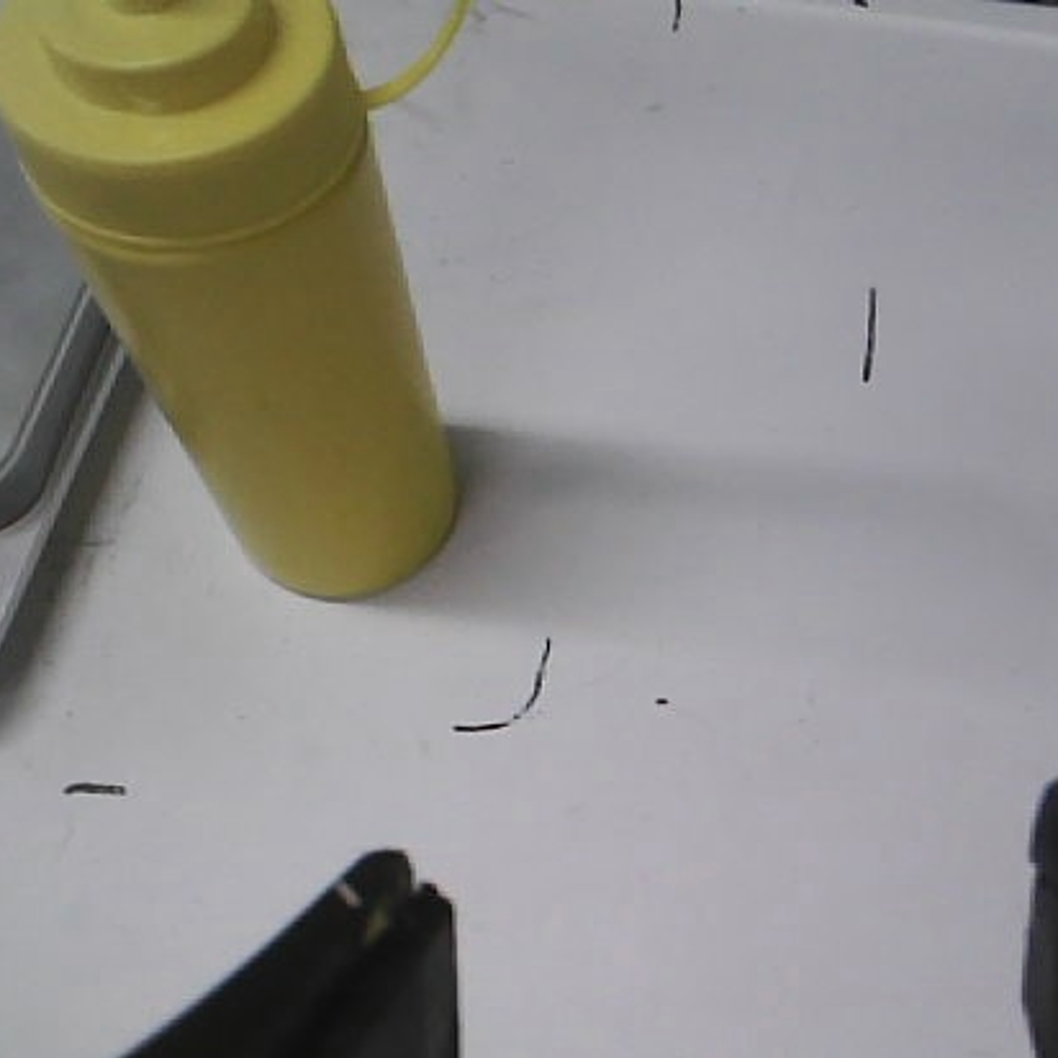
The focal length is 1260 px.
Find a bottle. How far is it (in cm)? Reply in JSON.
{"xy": [188, 134], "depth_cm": 21.8}
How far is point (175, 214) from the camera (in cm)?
22.5
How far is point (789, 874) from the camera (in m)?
0.333
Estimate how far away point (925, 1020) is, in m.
0.318
